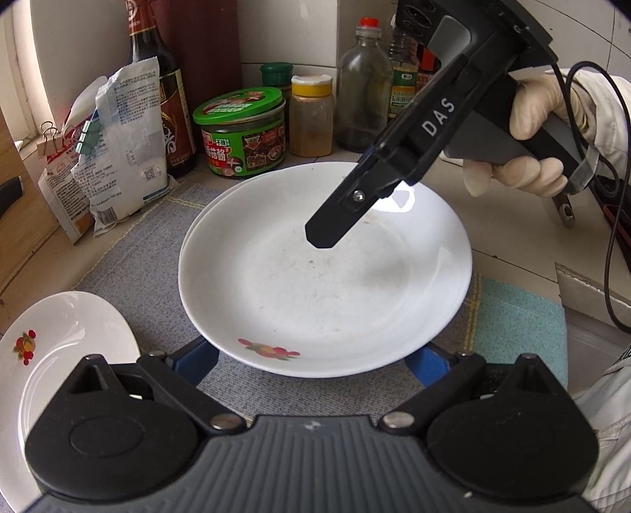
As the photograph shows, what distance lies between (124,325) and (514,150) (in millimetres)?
259

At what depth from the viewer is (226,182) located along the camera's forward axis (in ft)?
1.002

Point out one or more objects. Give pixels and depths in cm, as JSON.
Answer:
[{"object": "sauce bottle", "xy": [176, 115], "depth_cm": 26.7}, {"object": "teal cloth", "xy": [521, 316], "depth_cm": 18.7}]

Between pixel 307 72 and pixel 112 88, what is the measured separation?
23.7 centimetres

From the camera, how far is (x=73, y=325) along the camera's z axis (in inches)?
6.41

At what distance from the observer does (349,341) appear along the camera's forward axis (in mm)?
144

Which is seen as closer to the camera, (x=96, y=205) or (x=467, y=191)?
(x=96, y=205)

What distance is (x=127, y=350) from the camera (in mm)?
143

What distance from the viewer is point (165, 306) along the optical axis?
0.197m

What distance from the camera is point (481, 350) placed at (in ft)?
0.565

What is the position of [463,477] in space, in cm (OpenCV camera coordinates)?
(2.8, 3.9, 3.8)

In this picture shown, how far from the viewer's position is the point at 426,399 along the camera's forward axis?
67mm

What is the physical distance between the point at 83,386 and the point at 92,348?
0.419 feet

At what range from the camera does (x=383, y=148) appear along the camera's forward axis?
3.75 inches

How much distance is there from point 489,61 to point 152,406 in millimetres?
169

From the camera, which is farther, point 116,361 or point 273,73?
point 273,73

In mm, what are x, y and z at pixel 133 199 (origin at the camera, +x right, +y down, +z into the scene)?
(-183, -66, 256)

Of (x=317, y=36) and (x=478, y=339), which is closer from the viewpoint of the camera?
(x=478, y=339)
